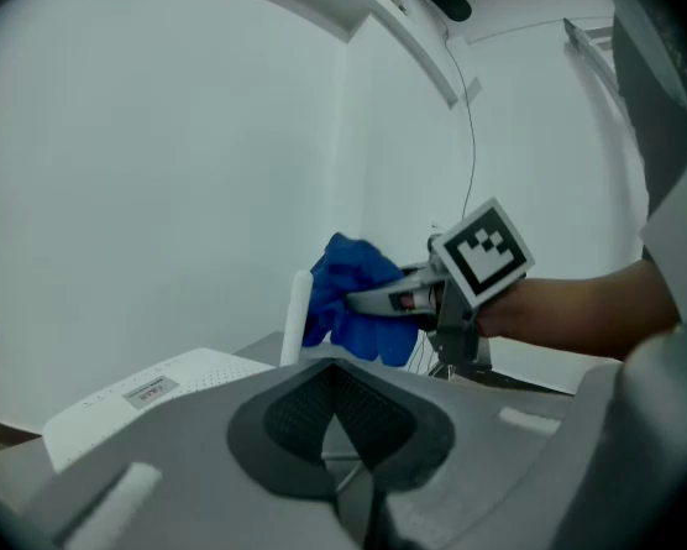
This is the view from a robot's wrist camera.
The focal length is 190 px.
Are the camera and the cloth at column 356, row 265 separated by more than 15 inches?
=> No.
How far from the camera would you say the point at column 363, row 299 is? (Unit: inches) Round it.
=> 8
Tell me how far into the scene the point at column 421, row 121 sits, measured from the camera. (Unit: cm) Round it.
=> 54
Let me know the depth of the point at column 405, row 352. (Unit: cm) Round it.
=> 20
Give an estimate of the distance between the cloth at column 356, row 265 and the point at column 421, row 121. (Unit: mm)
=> 703
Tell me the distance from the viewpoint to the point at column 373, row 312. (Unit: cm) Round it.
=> 20
